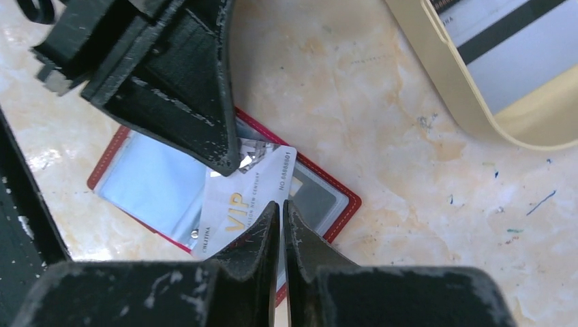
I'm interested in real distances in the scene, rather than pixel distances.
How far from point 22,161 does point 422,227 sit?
28.0cm

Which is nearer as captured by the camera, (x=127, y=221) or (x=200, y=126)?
(x=200, y=126)

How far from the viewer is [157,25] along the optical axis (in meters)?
0.111

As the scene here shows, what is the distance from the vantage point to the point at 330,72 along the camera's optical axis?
0.187 m

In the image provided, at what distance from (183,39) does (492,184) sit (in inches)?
8.22

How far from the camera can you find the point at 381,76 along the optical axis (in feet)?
0.614

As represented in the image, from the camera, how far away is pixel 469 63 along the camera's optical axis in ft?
0.588

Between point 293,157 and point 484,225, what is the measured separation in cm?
14.3

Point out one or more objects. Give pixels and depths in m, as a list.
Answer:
- white credit card (245, 197): 0.189 m

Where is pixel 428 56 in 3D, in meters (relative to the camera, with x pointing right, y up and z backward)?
(0.079, 0.062, -0.167)

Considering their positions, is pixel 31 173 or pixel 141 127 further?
pixel 31 173

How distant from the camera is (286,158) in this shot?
0.184 metres

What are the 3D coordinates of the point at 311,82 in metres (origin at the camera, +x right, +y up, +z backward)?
(0.014, 0.053, -0.188)

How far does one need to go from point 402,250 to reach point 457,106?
4.05 inches

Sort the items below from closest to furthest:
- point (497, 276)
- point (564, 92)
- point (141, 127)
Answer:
point (141, 127), point (564, 92), point (497, 276)

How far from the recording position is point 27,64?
188 mm

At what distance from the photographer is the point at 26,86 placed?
19.1cm

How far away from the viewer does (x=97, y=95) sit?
124 mm
